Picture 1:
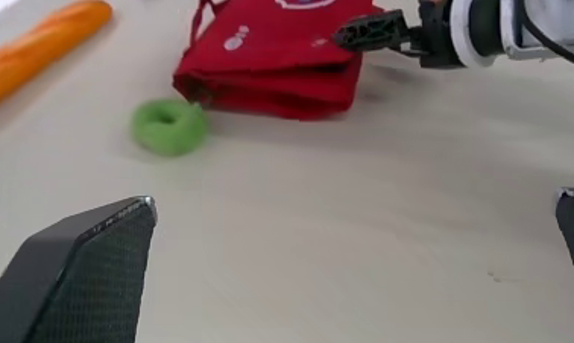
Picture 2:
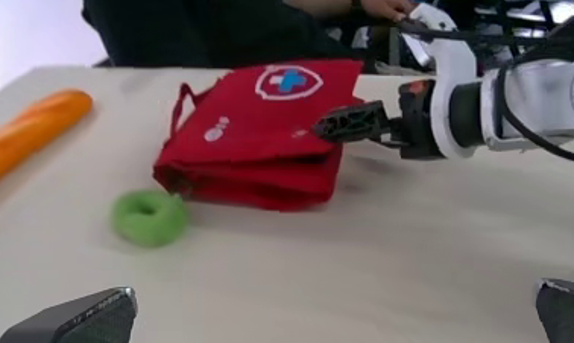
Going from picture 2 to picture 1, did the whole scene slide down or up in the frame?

Up

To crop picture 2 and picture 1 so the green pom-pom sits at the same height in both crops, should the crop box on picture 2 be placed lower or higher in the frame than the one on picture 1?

Lower

